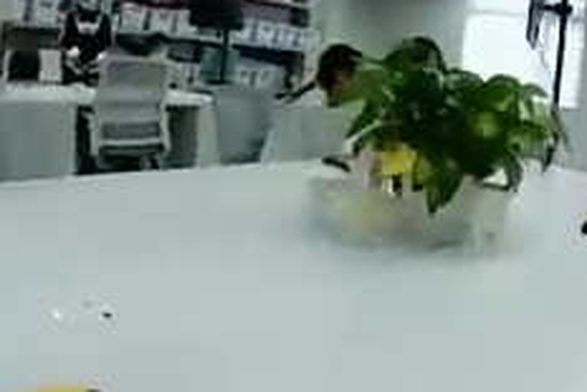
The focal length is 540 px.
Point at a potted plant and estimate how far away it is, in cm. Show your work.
Position in the image: (449, 137)
Edges: (363, 67), (515, 188)
Span in pixels = sqrt((515 - 363)**2 + (188 - 67)**2) = 194 px
Physical span ~ 32.6 cm
Depth = focal length * physical span / span in pixels = 540 * 32.6 / 194 = 90.7 cm
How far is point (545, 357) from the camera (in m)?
0.522
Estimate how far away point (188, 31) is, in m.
5.510
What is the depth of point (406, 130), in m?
0.831
